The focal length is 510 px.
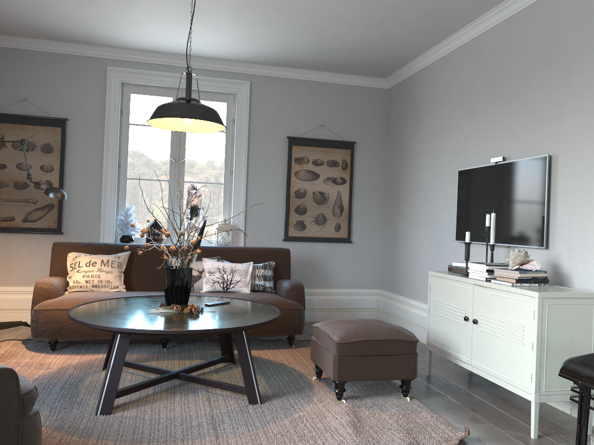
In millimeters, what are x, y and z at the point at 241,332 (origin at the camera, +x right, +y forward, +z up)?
(-330, 3032, -671)

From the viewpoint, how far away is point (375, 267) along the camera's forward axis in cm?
585

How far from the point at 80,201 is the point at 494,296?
3.95m

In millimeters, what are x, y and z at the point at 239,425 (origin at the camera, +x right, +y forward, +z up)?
(-298, 2660, -1066)

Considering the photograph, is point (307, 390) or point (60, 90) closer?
point (307, 390)

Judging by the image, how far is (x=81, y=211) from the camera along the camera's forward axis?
5.09 m

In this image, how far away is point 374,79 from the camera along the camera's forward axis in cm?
578

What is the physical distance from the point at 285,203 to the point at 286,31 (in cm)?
184

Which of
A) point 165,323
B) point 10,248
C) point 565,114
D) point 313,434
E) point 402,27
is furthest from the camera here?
point 10,248

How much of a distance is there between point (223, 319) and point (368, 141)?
3.42 metres

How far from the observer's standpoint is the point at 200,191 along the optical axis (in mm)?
5421

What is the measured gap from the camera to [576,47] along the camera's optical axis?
3156mm

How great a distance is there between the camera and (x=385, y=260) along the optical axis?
19.0ft

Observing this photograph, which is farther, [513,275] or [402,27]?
[402,27]

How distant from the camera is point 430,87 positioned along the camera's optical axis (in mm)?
4936

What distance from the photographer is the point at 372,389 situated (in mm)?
3335

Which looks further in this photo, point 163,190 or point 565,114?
point 163,190

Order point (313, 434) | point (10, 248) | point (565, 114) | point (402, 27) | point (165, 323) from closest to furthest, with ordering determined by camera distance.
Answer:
point (313, 434) < point (165, 323) < point (565, 114) < point (402, 27) < point (10, 248)

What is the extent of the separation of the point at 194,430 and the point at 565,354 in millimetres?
1956

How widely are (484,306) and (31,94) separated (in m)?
4.50

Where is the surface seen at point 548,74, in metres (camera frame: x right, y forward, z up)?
(1.65, 3.38, 0.95)

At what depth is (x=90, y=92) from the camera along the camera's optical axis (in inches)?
201

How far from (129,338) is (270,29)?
9.51 ft
